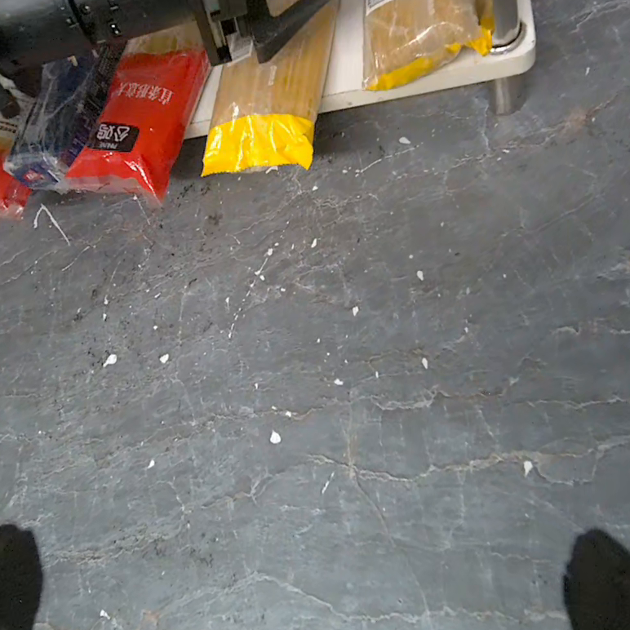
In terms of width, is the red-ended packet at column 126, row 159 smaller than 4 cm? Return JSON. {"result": false}
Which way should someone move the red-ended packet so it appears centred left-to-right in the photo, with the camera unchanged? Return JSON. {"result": "right"}
